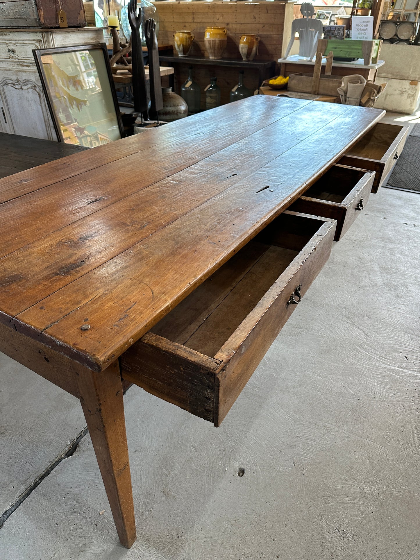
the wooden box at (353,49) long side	0.5 m
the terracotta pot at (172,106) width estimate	0.3 m
